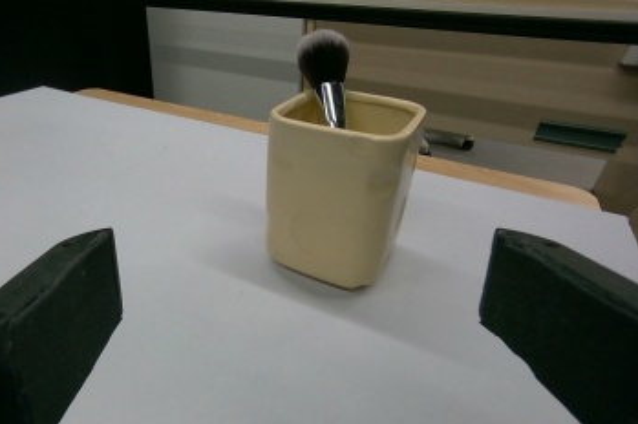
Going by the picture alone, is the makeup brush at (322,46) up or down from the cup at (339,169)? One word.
Up.

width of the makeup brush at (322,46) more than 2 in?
No.

